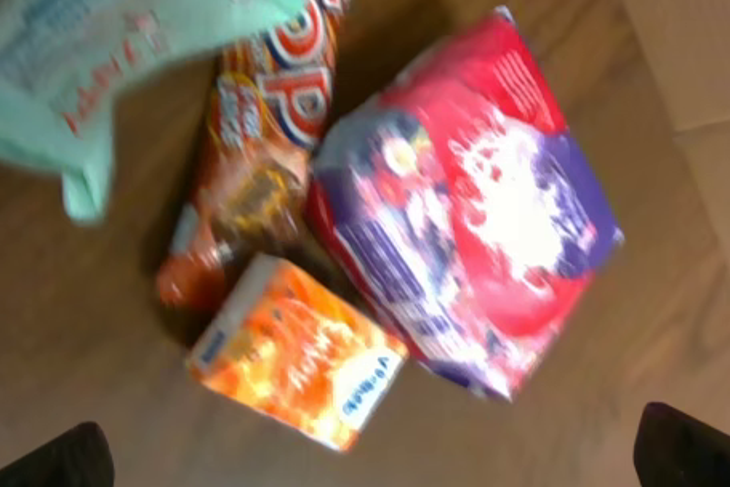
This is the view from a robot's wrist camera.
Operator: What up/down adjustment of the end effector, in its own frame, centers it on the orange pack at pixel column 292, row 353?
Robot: 0.04 metres down
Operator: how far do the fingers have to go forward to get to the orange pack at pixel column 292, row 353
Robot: approx. 0.10 metres
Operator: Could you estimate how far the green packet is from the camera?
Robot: approx. 0.15 metres
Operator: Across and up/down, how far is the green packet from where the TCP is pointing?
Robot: 0.11 metres left and 0.06 metres up
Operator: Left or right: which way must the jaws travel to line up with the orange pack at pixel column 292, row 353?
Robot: left
